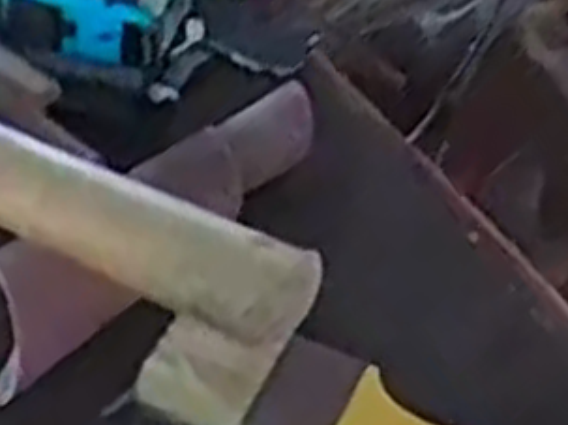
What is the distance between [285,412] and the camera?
1.439ft

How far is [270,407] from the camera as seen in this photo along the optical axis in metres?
0.440

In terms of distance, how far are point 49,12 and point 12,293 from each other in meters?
0.144

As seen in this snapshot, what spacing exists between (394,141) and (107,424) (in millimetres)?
180

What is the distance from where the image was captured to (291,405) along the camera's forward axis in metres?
0.440

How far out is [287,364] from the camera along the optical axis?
0.449m

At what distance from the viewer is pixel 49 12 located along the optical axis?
1.774 feet

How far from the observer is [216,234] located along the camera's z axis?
0.394 m

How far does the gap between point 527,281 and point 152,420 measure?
0.505 feet

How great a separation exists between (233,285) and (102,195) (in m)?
0.054

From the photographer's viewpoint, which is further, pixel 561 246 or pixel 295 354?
pixel 561 246

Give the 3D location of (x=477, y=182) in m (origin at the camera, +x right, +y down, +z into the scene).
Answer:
(0.159, -0.025, 1.176)

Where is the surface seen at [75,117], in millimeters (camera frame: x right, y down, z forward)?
(-78, -36, 525)

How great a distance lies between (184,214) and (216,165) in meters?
0.105

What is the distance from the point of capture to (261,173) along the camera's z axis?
51.1 centimetres

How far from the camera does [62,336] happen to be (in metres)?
0.437

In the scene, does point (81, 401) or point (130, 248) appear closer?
point (130, 248)

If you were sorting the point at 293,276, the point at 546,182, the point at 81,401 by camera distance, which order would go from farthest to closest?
the point at 546,182
the point at 81,401
the point at 293,276

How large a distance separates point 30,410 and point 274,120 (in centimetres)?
14.6

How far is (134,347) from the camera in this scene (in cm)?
44.6

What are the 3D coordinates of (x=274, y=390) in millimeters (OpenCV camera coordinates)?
(-3, 56, 443)

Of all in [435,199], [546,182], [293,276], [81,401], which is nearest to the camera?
[293,276]
